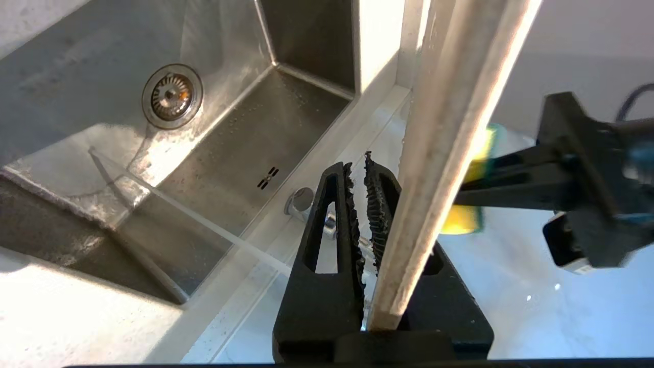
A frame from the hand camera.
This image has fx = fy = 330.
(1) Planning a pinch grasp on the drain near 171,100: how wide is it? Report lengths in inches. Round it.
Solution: 5 inches
